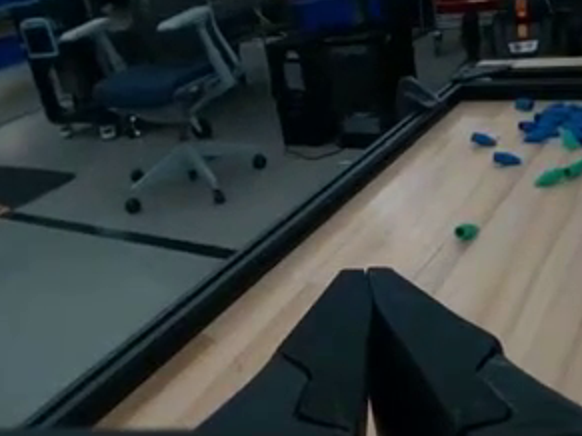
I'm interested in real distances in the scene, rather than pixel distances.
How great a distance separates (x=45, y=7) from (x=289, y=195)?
2.010m

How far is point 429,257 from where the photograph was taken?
0.465m

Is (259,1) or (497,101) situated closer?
(497,101)

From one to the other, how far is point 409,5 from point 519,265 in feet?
10.183

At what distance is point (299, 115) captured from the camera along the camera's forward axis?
332.2 cm

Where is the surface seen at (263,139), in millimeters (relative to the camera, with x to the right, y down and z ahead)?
(-148, -439, 3580)

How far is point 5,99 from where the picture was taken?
17.708 feet

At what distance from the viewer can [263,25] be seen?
13.449 ft

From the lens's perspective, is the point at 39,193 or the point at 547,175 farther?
the point at 39,193

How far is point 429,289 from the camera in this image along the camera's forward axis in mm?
427

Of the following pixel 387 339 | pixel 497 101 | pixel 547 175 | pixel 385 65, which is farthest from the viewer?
pixel 385 65

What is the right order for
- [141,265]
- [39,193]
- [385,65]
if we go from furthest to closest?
[39,193]
[385,65]
[141,265]

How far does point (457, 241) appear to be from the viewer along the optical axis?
18.83 inches

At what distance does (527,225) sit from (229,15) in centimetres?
359.2

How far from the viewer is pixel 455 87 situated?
30.72 inches

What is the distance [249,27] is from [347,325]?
4407 mm

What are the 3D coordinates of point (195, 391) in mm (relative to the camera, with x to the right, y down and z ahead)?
(-54, 99, 380)

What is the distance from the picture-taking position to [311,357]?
0.240 feet

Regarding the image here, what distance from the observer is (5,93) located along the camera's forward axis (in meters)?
5.414

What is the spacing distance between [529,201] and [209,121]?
3.704 meters

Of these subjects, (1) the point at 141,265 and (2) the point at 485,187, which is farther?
(1) the point at 141,265

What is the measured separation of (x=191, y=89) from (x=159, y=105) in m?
0.156

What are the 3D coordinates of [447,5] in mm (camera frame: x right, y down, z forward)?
(780, -1061, 3145)
